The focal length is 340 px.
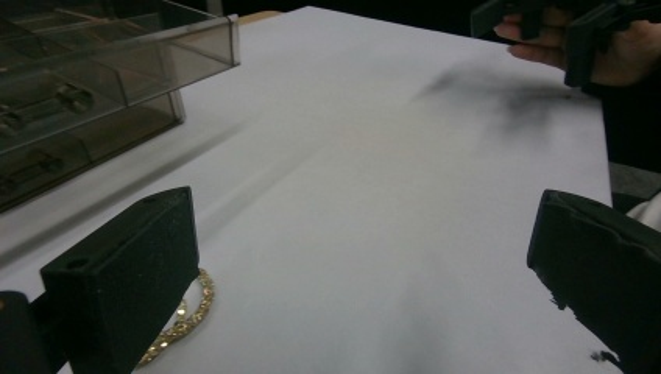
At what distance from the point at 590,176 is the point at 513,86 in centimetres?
17.8

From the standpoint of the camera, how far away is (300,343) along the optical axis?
150 mm

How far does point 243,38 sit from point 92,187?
1.124 ft

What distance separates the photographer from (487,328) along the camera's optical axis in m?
0.161

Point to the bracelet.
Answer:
[184,318]

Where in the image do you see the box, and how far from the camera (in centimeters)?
[84,86], 14.3 centimeters

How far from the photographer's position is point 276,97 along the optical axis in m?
0.341

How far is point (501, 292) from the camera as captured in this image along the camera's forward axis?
0.583ft

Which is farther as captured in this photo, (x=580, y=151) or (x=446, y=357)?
(x=580, y=151)

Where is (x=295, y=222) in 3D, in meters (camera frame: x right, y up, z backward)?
(-0.022, -0.021, -0.208)

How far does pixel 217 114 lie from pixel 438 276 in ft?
0.766

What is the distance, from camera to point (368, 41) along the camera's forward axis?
19.97 inches

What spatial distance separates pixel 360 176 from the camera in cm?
24.7

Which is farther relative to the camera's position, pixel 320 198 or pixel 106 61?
pixel 320 198

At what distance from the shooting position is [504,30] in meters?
0.353

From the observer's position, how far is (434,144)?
0.951 feet

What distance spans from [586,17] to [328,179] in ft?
0.773

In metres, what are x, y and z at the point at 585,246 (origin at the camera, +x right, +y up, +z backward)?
(0.050, -0.012, -0.066)

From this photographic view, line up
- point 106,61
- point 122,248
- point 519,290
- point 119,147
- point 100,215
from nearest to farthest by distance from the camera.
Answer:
1. point 122,248
2. point 106,61
3. point 519,290
4. point 100,215
5. point 119,147
